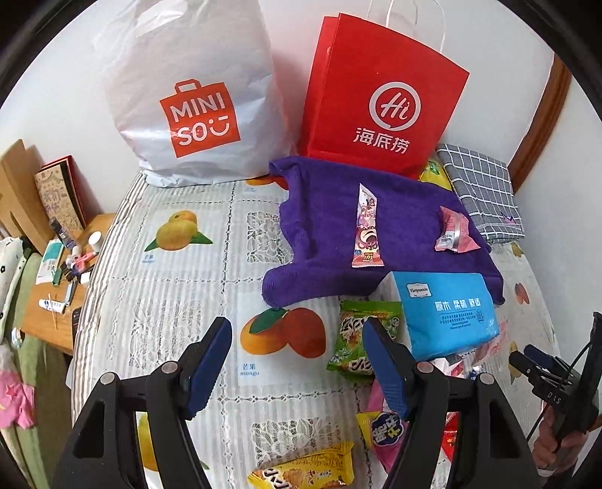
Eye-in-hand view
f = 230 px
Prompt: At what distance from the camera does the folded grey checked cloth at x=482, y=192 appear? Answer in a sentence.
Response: The estimated depth of the folded grey checked cloth at x=482, y=192 from the camera is 396 millimeters.

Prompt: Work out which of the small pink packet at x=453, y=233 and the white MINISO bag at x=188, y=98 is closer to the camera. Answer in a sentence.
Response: The nearer to the camera, of the small pink packet at x=453, y=233 and the white MINISO bag at x=188, y=98, is the white MINISO bag.

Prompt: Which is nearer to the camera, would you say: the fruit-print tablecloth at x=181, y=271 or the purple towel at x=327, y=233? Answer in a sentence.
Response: When the fruit-print tablecloth at x=181, y=271 and the purple towel at x=327, y=233 are compared by distance to the camera, the closer is the fruit-print tablecloth.

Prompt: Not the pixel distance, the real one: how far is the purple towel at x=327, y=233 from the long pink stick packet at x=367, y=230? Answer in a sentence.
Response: The distance of the purple towel at x=327, y=233 from the long pink stick packet at x=367, y=230 is about 51 millimeters.

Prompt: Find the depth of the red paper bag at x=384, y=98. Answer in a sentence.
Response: Measured from the camera, the red paper bag at x=384, y=98 is 248 millimeters away.

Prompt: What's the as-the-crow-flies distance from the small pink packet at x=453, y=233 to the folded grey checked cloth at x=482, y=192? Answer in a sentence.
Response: The distance from the small pink packet at x=453, y=233 to the folded grey checked cloth at x=482, y=192 is 256 millimeters.

